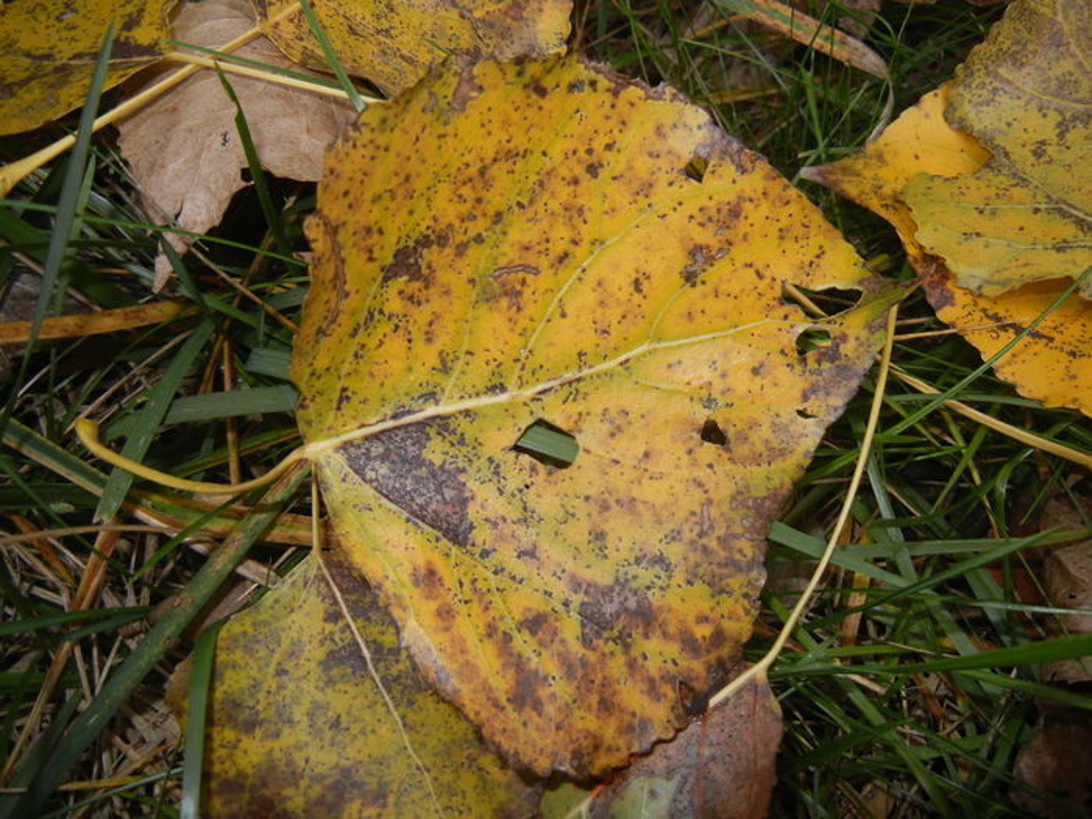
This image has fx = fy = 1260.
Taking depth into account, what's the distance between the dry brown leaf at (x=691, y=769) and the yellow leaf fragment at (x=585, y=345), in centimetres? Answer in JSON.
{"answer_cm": 5.0}

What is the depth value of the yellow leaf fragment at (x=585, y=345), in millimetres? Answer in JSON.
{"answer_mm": 139}

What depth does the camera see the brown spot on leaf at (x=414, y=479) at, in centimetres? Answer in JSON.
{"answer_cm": 14.2}

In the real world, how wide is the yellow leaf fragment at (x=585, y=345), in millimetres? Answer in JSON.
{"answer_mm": 78}

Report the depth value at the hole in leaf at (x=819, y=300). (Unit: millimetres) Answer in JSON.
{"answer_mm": 163}

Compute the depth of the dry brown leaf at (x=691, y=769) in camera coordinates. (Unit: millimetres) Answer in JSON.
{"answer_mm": 144}

